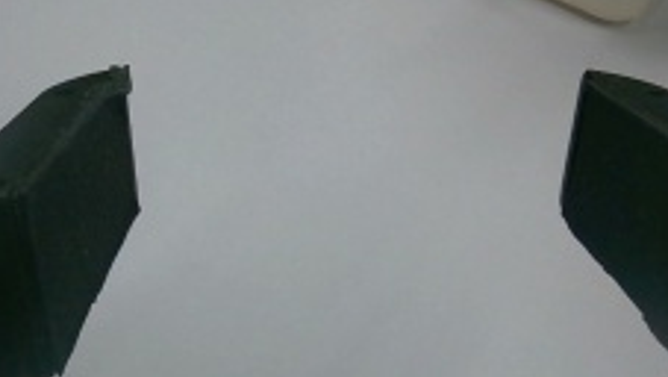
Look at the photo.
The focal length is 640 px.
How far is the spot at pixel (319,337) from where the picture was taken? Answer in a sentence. The spot at pixel (319,337) is at a depth of 9.7 inches.
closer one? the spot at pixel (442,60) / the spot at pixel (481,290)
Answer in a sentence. The spot at pixel (442,60) and the spot at pixel (481,290) differ in depth, and the closer of them is the spot at pixel (481,290).
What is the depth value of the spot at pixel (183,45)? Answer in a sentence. The distance from the camera to the spot at pixel (183,45) is 13.9 inches.
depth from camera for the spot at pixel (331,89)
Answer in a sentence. From the viewpoint of this photo, the spot at pixel (331,89) is 13.5 inches away.
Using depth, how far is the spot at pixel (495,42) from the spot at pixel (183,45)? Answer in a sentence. The spot at pixel (495,42) and the spot at pixel (183,45) sit about 7.5 inches from each other.
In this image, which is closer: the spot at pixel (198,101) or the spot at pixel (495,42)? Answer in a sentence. Looking at the spot at pixel (198,101) and the spot at pixel (495,42), what sits nearer the lens is the spot at pixel (198,101).
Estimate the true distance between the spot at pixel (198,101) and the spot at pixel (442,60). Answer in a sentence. The spot at pixel (442,60) lies at a distance from the spot at pixel (198,101) of about 5.8 inches.
